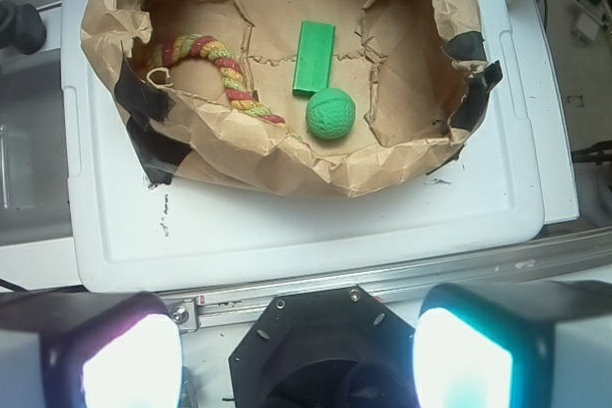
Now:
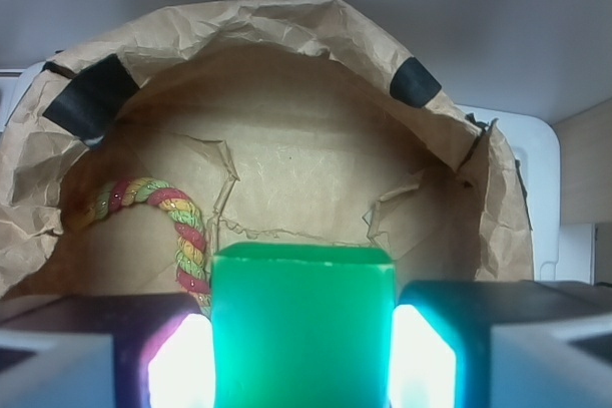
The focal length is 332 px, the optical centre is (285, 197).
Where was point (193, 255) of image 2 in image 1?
[236, 75]
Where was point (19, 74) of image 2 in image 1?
[60, 4]
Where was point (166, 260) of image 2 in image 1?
[217, 92]
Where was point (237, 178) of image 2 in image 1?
[253, 25]
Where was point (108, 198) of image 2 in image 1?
[161, 54]
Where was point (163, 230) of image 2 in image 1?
[207, 74]
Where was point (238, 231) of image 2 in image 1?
[264, 62]
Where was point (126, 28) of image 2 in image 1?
out of view
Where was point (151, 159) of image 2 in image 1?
[184, 27]
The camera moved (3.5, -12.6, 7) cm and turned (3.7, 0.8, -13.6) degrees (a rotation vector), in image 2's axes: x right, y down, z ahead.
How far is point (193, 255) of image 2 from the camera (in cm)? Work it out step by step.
Match in image 1: (236, 75)
Lens distortion: small
With the camera's turn undone = (236, 75) rotated by (-3.7, -0.8, 13.6) degrees = (259, 90)
Parallax in y = 90 − 255 = -165 px
Pixels from centre = 90 − 197 = -107 px
Depth = (focal length × move down − pixels from centre × move ahead) ÷ parallax = (332 × (-12.6) − (-107) × 7) ÷ (-165) = (-4183.2 − (-749)) ÷ (-165) = -3434.2 ÷ (-165) = 20.8 cm
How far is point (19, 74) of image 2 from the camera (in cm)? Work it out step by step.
Match in image 1: (60, 4)
Lens distortion: too large to triangulate
Estimated depth ≈ 25.7 cm
